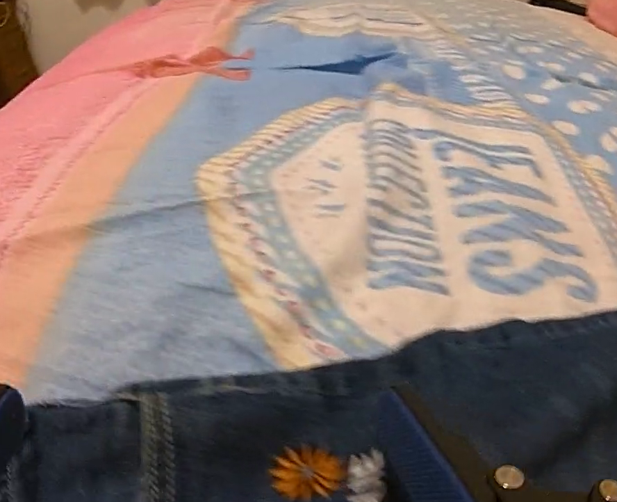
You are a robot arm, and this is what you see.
Is the distance from the camera to the dark blue jeans near 522,415 smaller than the distance from the camera to the bed near 140,234? (yes/no)
=> yes
Is the distance from the camera to the embroidered orange flower near 306,473 smaller than the distance from the camera to the surface at 559,205? (yes/no)
=> yes
Is the distance from the camera to the surface at 334,185 smaller than the distance from the camera to the surface at 529,414? (yes/no)
=> no
Is the distance from the camera to the surface at 494,258 smaller than the distance from the camera to the surface at 217,183? (yes/no)
=> yes
Is the distance from the camera to the surface at 272,421 smaller than the distance from the camera to the surface at 35,57? (yes/no)
=> yes
How distant is the bed near 140,234 from the embroidered orange flower near 306,473 (millimeters)? Just the number.
=> 166
how far away is the dark blue jeans near 522,415 from the surface at 494,258
Use millimeters. Just the number.
=> 114
